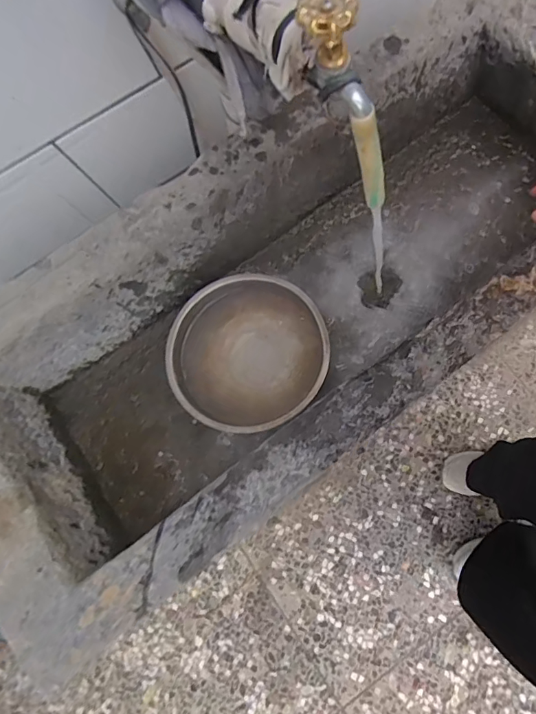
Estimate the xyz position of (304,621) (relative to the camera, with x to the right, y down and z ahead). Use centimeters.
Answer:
(11.7, 70.8, 122.6)

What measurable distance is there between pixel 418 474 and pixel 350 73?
1080 millimetres

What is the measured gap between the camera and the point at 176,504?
2.619 ft

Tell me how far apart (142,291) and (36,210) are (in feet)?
0.84

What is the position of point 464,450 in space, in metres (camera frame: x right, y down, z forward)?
(0.564, 0.267, 1.198)

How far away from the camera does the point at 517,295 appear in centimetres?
58.1

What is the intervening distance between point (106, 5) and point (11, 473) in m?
0.64

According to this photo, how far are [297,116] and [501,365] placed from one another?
901 millimetres

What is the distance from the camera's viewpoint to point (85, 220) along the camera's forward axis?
0.94 meters

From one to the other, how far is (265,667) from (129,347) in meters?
0.93

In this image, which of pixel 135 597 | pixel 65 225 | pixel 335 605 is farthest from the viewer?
pixel 335 605

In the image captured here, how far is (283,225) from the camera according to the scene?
83.4 centimetres

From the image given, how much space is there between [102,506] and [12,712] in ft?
3.09

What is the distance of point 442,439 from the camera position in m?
1.22

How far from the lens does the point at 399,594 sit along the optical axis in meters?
1.18

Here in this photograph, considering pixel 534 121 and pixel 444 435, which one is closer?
pixel 534 121

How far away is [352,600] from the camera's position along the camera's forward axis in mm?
1203

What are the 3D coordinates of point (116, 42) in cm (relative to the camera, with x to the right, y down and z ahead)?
(-20.2, -45.3, 72.0)

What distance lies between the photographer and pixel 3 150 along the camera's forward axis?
793 mm

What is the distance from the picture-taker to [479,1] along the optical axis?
67.6 cm

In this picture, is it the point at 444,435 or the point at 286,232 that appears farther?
the point at 444,435

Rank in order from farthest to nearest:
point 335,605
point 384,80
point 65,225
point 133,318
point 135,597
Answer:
point 335,605 > point 65,225 > point 133,318 > point 384,80 > point 135,597
